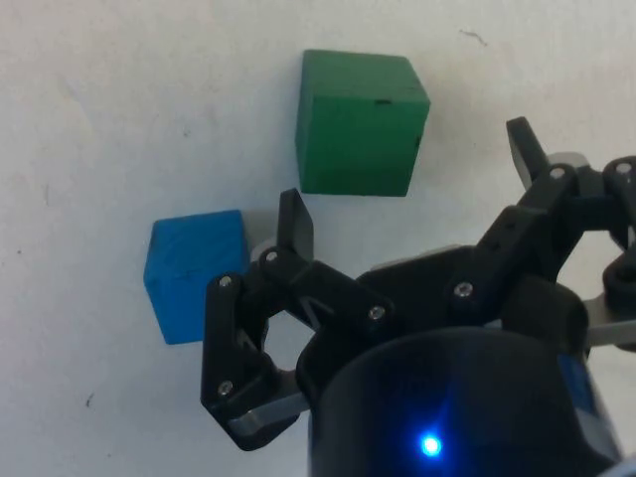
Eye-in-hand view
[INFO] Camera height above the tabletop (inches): 10.9
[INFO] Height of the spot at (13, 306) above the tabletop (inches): 0.0
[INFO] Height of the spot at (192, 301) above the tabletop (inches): 2.0
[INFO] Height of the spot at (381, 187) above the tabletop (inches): 1.9
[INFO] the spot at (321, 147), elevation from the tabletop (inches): 2.0
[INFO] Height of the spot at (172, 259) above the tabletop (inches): 1.4
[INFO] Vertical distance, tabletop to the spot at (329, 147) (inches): 2.0
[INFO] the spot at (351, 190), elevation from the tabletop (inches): 2.0
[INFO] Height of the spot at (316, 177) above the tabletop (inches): 2.0
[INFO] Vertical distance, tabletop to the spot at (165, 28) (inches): 0.0
